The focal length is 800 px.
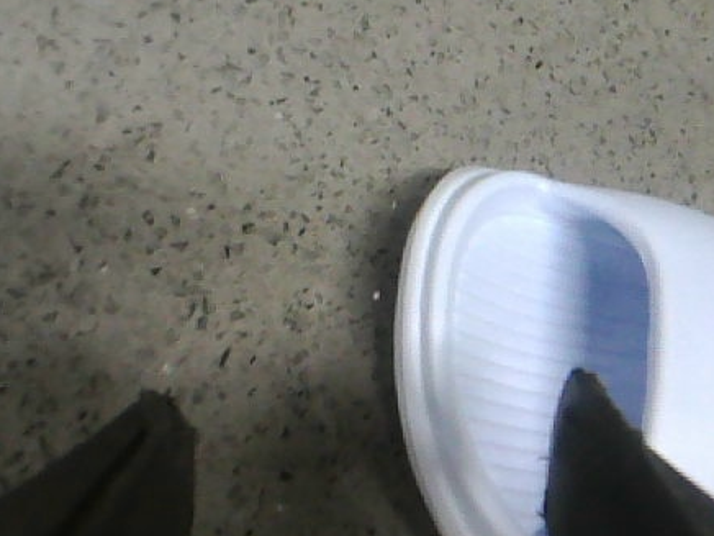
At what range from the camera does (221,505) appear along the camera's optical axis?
6.23 inches

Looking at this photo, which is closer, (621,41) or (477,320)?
(477,320)

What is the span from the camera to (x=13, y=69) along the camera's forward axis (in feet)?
0.523

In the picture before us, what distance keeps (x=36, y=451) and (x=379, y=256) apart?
3.20 inches

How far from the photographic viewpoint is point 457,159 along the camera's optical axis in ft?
0.658

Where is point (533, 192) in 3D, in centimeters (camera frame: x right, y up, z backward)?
(4.0, 1.7, -17.9)

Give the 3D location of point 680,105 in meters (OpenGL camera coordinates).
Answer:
(0.098, 0.049, -0.240)

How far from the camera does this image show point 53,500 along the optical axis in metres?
0.083

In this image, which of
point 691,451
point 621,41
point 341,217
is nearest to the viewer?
point 691,451

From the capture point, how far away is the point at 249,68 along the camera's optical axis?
181mm

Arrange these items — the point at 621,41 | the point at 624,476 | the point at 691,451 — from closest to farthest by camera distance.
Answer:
the point at 624,476 < the point at 691,451 < the point at 621,41

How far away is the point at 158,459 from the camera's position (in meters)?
0.098

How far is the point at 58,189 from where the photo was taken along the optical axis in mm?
158

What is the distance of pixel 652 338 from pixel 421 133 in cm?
7.4

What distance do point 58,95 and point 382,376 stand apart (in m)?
0.088

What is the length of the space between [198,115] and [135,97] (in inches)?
0.52

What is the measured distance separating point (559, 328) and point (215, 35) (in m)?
0.100

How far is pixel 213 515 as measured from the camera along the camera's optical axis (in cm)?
15.7

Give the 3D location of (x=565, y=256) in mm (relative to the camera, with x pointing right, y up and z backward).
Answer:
(48, 3, -182)

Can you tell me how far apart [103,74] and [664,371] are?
0.129 metres

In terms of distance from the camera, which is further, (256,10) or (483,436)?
(256,10)

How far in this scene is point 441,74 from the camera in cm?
20.4

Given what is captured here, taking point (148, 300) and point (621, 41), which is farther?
point (621, 41)
